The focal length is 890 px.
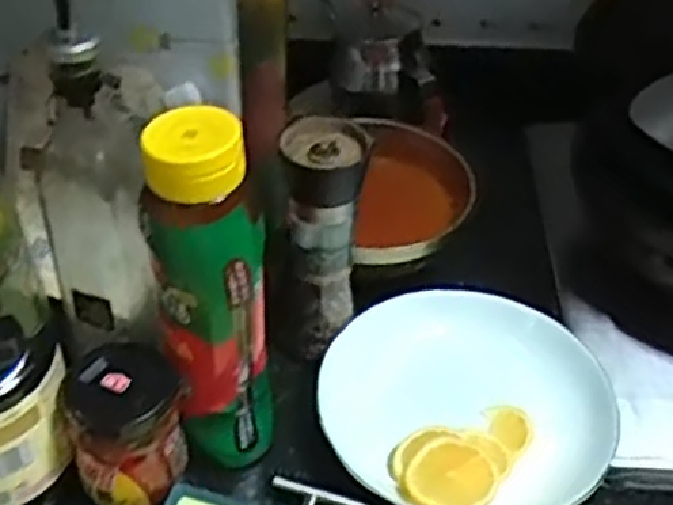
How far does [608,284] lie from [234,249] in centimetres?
32.9

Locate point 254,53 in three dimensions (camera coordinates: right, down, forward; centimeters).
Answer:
(-5.4, -13.0, 58.1)

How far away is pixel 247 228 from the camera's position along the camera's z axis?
0.483 m

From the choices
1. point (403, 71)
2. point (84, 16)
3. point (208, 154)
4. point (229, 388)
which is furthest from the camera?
point (403, 71)

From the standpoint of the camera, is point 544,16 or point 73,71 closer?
point 73,71

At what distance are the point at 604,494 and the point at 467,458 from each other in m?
0.097

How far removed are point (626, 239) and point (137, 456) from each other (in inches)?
14.38

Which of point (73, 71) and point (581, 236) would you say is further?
point (581, 236)

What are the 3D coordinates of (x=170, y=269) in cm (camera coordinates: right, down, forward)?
(-9.3, 0.9, 49.6)

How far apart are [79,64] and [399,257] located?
282 millimetres

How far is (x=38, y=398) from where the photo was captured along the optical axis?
513mm

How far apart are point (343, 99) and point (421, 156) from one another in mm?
108

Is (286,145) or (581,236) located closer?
(286,145)

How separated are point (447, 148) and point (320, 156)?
8.55 inches

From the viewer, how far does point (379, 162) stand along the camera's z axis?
82.8 centimetres

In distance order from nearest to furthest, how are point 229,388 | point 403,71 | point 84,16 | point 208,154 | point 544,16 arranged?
point 208,154 < point 229,388 < point 84,16 < point 403,71 < point 544,16

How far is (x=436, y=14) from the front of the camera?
0.931m

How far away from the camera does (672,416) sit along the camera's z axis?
2.098 feet

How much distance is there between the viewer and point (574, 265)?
2.255 feet

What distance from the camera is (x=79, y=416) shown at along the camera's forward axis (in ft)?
1.690

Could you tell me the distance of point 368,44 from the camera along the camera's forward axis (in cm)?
80.5

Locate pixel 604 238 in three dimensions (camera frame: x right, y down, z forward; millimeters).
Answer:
(194, -10, 648)

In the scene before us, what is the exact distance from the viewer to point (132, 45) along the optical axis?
66.4 cm
